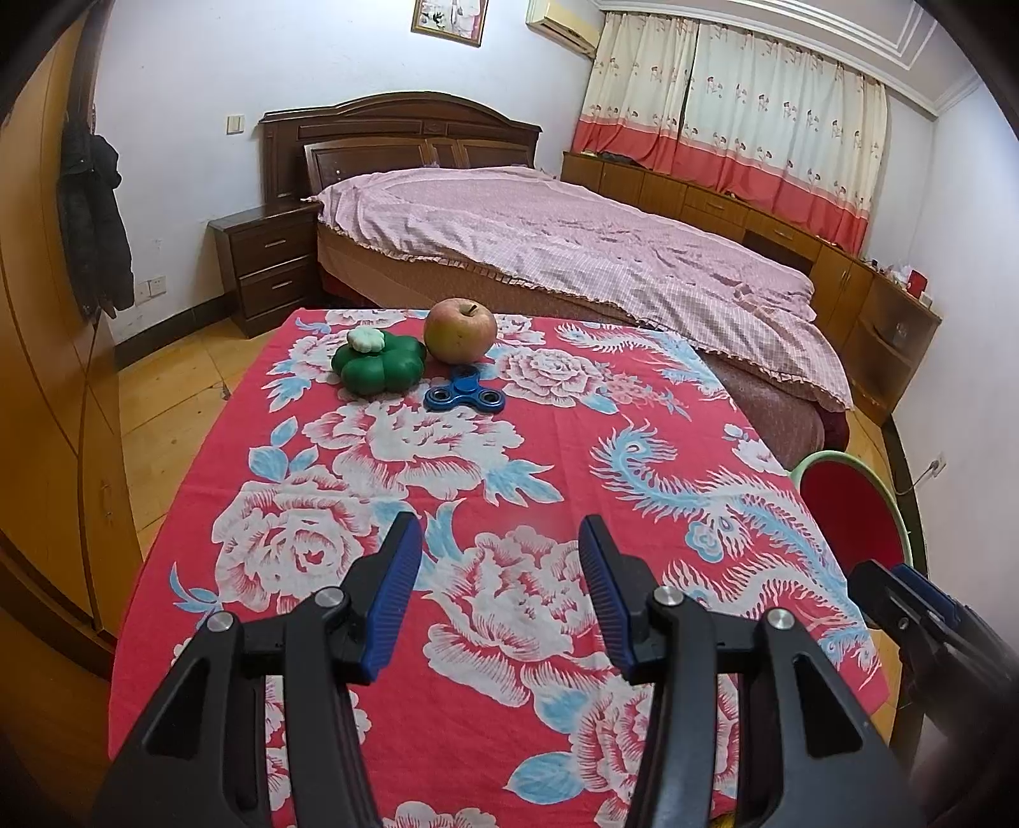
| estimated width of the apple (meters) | 0.072 |
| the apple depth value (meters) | 0.366 |
